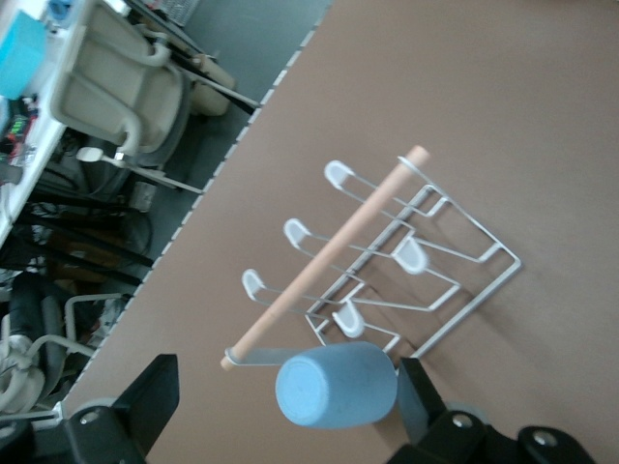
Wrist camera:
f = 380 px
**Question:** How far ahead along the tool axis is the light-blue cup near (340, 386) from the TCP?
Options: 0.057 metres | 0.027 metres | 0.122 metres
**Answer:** 0.122 metres

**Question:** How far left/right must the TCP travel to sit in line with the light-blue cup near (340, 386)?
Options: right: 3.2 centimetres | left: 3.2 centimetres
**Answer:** right: 3.2 centimetres

